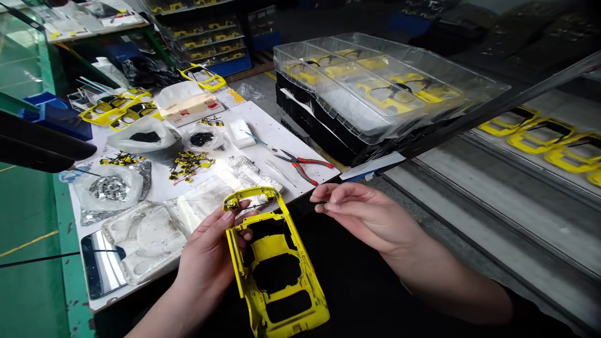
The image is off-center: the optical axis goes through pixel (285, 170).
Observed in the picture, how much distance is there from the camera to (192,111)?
1.491ft

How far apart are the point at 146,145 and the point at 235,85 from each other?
5.551ft

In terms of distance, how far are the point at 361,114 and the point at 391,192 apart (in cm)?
104.0

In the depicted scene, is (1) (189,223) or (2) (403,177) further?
(2) (403,177)

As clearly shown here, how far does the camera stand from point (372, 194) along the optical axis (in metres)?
0.21

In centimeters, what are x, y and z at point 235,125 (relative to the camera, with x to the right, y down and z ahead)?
(-14.8, -17.8, 43.7)

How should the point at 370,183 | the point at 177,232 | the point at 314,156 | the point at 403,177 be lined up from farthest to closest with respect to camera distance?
the point at 370,183 > the point at 403,177 > the point at 314,156 > the point at 177,232

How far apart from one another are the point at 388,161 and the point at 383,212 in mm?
665

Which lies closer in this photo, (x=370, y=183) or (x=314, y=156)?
(x=314, y=156)

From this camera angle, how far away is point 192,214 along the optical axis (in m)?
0.34

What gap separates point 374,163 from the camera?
0.70 meters

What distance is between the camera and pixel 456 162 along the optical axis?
78.2 cm

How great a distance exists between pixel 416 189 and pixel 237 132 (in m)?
1.20

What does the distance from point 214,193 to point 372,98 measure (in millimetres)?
599

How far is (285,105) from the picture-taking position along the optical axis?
74.4cm

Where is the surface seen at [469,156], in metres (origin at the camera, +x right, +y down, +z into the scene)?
(0.987, -0.099, 0.791)

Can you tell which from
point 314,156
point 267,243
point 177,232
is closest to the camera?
point 267,243

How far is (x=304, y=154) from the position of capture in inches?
16.11

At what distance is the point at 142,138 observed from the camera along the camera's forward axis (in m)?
0.39

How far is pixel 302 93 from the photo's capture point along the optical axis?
0.56 metres

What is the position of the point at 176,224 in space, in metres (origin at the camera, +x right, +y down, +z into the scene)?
(-0.226, 0.148, 0.305)

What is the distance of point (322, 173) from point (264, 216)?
213 millimetres

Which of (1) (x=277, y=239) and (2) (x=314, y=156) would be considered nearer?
(1) (x=277, y=239)
